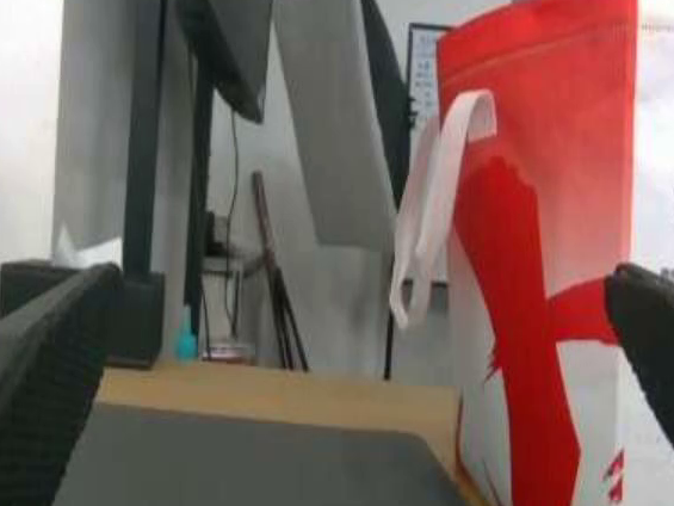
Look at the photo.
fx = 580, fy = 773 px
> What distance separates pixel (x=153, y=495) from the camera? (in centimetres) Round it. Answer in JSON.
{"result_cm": 43}
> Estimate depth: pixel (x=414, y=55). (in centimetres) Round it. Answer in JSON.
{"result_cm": 278}
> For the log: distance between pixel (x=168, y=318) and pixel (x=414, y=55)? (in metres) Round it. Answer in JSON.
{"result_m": 1.78}
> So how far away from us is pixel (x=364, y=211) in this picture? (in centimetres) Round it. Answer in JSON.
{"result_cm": 209}
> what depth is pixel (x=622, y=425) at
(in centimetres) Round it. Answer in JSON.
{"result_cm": 31}
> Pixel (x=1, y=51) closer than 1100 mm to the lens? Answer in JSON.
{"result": true}
